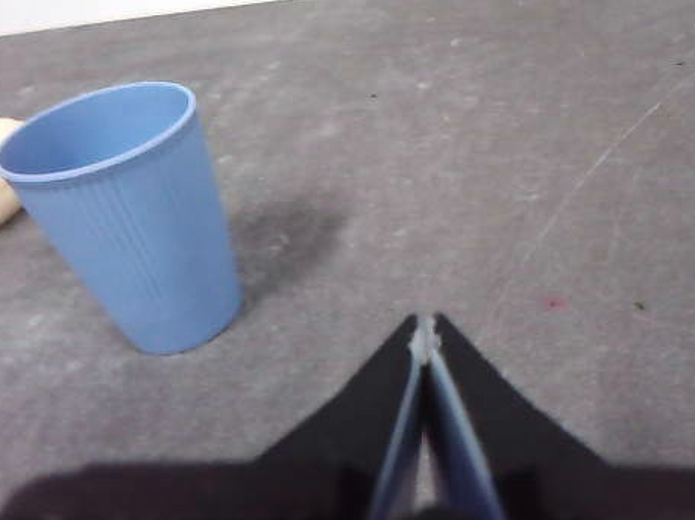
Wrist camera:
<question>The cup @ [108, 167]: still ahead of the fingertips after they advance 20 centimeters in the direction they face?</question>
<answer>No</answer>
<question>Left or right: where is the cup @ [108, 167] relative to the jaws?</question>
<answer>Left</answer>
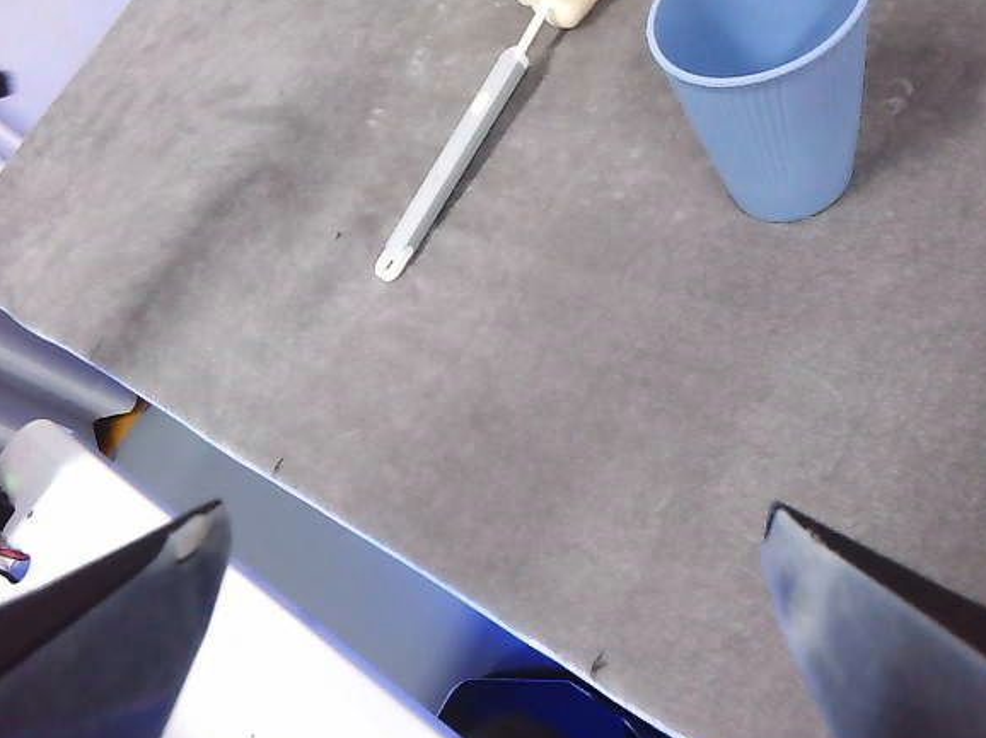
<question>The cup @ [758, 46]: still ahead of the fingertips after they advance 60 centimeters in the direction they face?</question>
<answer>No</answer>
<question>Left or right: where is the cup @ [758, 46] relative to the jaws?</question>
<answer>Right</answer>
